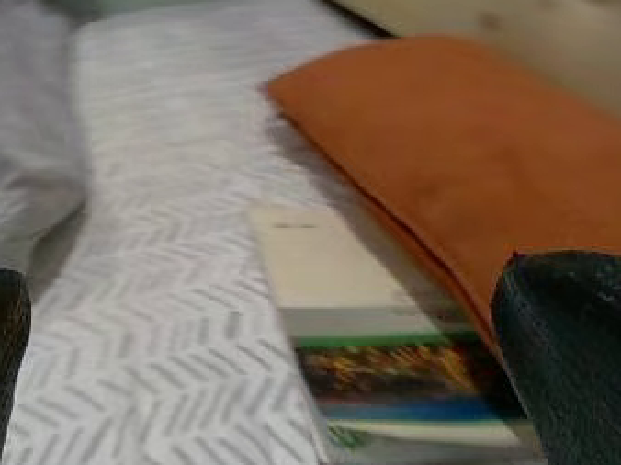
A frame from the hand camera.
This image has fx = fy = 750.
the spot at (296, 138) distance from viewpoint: 81.7 centimeters
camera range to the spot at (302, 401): 50.3 centimeters
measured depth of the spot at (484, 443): 48.3 centimeters
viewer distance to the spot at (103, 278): 60.2 centimeters
